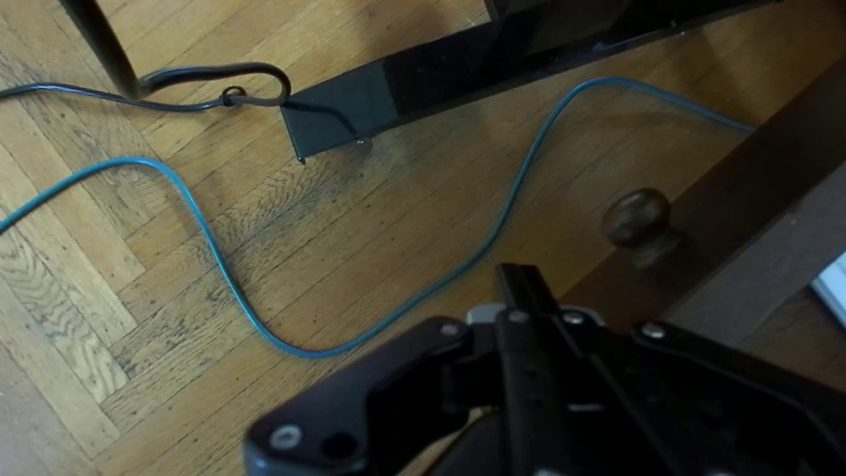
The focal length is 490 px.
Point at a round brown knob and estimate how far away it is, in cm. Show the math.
Pixel: (638, 230)
Endpoints: (621, 247), (669, 205)
Size in pixels = √((669 − 621)² + (247 − 205)²) = 64 px
Actual size ≈ 2.3 cm
Distance = focal length × actual size ÷ size in pixels = 490 × 2.3 ÷ 64 = 17.6 cm
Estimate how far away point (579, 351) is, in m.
0.111
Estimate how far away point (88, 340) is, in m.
0.659
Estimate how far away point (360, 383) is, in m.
0.099
